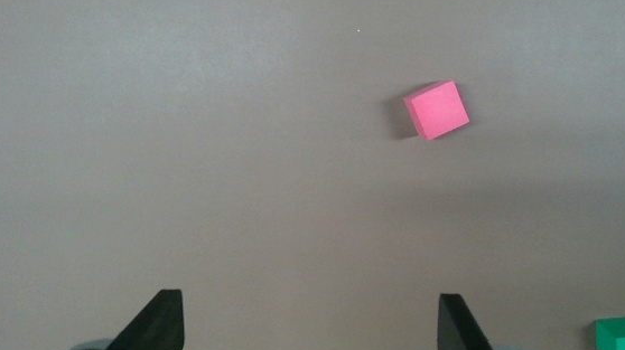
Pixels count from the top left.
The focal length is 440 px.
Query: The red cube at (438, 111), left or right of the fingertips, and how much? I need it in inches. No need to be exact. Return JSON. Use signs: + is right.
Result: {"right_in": 5}
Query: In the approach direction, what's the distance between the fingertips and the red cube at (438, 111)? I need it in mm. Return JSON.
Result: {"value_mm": 405}
